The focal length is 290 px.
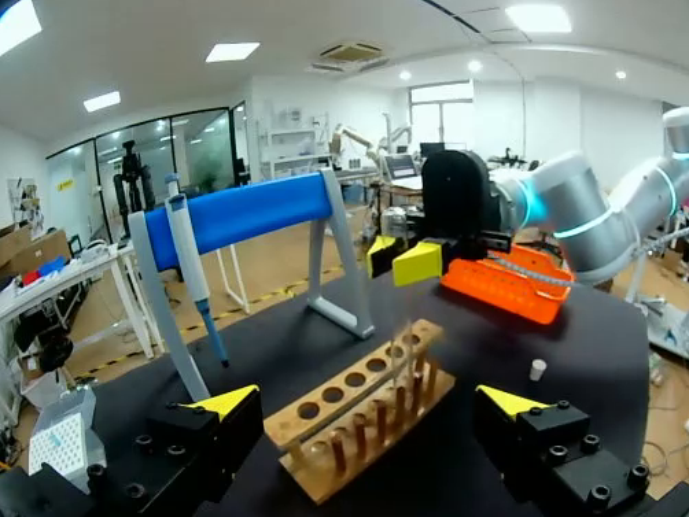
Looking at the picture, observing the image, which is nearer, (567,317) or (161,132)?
(567,317)

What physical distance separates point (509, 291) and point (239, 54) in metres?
4.045

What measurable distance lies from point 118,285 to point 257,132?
378.4 centimetres

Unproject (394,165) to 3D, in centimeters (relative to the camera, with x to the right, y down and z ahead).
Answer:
(39.7, -76.8, 227.9)

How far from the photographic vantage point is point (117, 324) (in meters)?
1.690

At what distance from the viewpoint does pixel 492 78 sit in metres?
4.159

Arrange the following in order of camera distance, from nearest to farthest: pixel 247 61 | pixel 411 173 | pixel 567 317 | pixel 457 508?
pixel 457 508
pixel 567 317
pixel 411 173
pixel 247 61

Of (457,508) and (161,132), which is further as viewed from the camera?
(161,132)

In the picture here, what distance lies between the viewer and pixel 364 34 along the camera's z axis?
9.427 ft

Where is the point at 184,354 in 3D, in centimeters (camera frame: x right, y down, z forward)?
(-19.2, 10.9, 29.6)

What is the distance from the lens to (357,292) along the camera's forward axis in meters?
0.465

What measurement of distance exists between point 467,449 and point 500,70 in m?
5.325

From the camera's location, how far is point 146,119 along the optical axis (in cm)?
402.8

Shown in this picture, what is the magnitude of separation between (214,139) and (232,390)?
19.570 feet

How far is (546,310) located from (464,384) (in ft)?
0.765

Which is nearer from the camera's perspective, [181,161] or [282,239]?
[282,239]

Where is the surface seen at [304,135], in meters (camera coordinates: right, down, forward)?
(-0.738, -2.195, 4.820)

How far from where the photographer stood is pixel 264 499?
0.218 m

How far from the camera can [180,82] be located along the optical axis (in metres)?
3.477

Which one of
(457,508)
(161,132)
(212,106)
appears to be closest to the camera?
(457,508)

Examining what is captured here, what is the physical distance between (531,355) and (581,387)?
104mm

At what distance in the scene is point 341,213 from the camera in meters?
0.441

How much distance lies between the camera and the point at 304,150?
4894 mm
